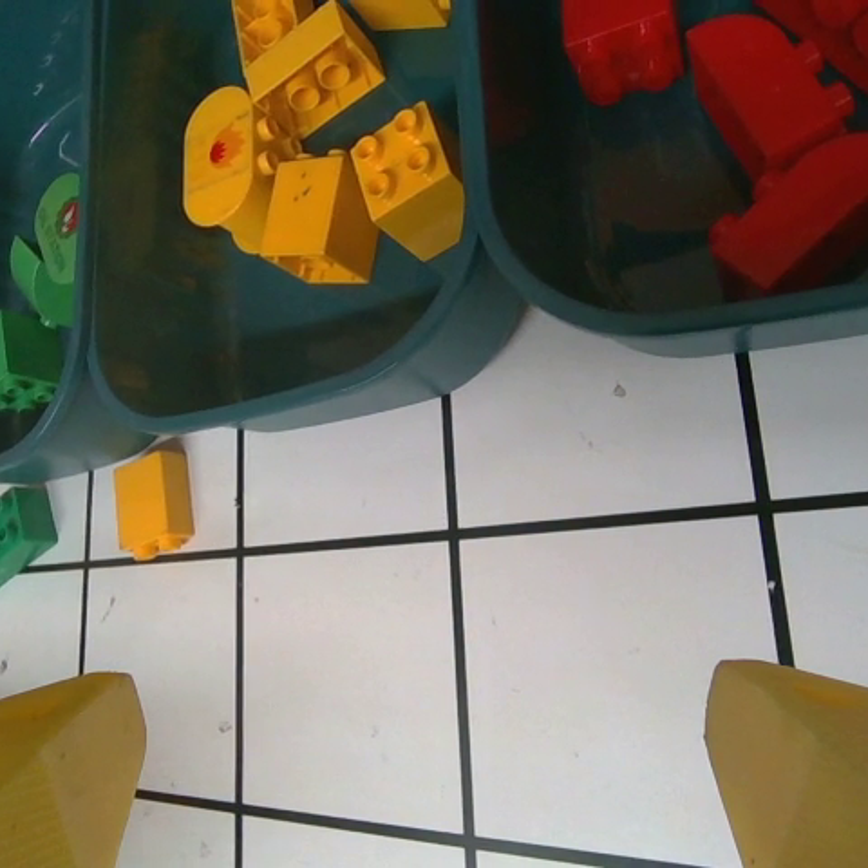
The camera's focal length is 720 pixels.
<question>If this photo were mirrored left-to-right, would the yellow brick at [407, 163] then appear to the right of the green brick at [9, 534]?</question>
<answer>No</answer>
<question>In the camera image, which side of the green brick at [9, 534], left or right, is the one farther from the gripper?</question>
<answer>Left</answer>
